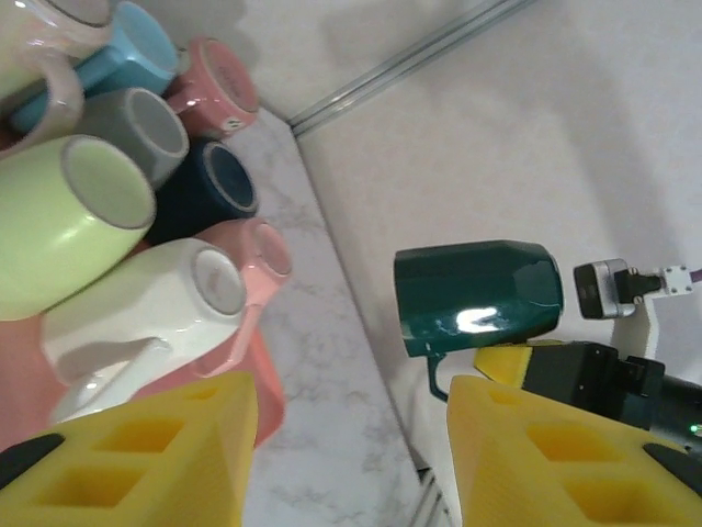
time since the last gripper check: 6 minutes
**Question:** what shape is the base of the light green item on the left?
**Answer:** round

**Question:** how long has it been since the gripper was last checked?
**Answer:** 6 minutes

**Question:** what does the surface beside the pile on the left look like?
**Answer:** white marble with grey veins

**Question:** Depth to point [483, 175], please.
**Answer:** 30.5 inches

**Question:** For this image, is the camera closer to point [536, 433] or not, when compared with the mug @ [477, 296]?
**Answer:** yes

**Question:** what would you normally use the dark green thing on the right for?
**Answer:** it's a mug, so it's for drinking things like coffee or tea.

